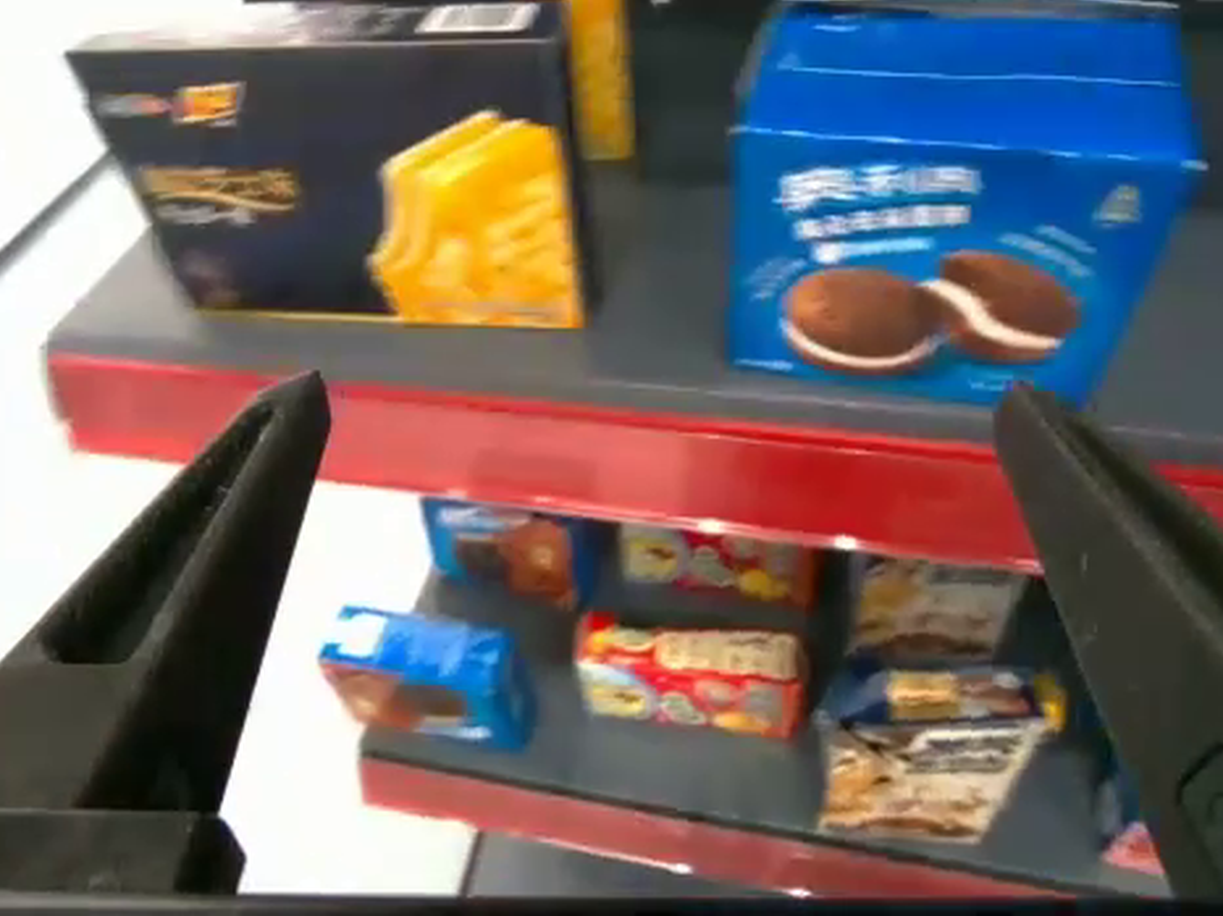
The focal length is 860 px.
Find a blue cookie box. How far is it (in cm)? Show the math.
Location: (961, 195)
Edge pixels: (737, 189), (1188, 203)
Size in pixels = √((1188 − 737)² + (203 − 189)²) = 451 px
Physical size ≈ 10.9 cm
Depth = focal length × physical size ÷ size in pixels = 860 × 10.9 ÷ 451 = 20.8 cm
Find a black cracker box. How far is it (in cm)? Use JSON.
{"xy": [358, 182], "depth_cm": 27.9}
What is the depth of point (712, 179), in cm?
36.8
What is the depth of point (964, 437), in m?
0.264
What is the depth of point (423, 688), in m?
0.577
